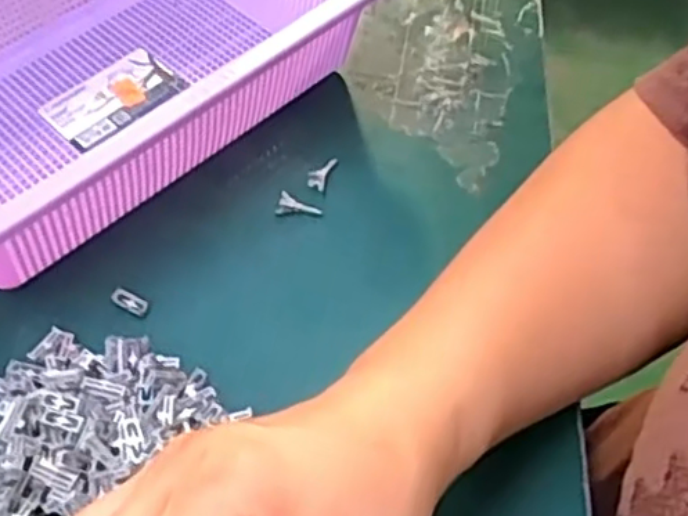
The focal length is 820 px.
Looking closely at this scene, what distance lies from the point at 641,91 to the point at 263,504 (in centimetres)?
22.9

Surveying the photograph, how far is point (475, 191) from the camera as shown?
0.394 meters

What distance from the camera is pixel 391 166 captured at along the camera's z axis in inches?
15.78

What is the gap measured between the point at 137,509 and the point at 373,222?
0.648 feet

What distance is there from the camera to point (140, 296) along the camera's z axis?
0.354 metres

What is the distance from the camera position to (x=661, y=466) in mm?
235

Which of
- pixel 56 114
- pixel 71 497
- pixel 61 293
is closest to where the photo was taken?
pixel 71 497

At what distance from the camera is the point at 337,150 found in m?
0.407

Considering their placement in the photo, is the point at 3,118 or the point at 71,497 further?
the point at 3,118

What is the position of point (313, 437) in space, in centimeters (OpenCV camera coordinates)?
(-0.8, 4.8, 22.2)

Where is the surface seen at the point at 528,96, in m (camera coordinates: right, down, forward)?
(0.097, -0.086, 0.433)

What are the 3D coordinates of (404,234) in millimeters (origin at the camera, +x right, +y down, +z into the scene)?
(28, -11, 378)

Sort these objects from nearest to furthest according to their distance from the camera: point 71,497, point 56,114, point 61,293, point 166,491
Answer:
1. point 166,491
2. point 71,497
3. point 61,293
4. point 56,114

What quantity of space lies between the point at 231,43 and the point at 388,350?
9.89 inches

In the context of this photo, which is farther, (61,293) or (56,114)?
(56,114)

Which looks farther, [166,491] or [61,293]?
[61,293]

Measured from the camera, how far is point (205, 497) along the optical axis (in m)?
0.203

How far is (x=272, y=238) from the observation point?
1.238ft

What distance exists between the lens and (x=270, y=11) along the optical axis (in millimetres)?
468

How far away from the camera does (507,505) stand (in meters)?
0.307

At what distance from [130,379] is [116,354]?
1.3 cm

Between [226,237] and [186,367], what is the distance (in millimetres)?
69

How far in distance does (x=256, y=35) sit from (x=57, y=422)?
243mm
